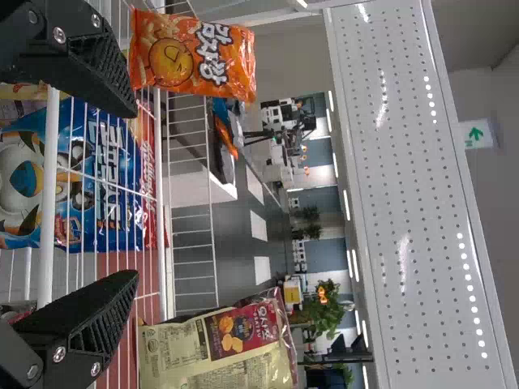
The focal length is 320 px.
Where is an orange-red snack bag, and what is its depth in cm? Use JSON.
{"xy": [182, 54], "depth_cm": 53.8}
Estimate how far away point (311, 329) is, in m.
7.109
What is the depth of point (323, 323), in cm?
714.7
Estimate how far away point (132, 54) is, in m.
0.535
